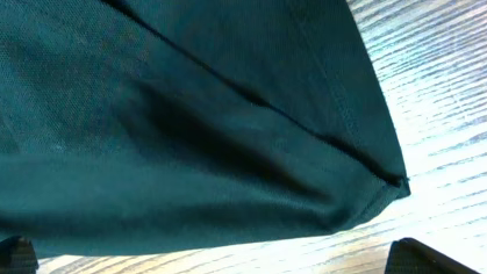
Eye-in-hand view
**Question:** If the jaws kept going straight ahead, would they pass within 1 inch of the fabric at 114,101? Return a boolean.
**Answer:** false

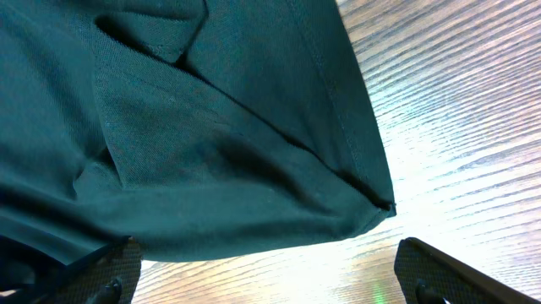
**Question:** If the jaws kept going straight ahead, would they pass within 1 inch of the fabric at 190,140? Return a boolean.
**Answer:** false

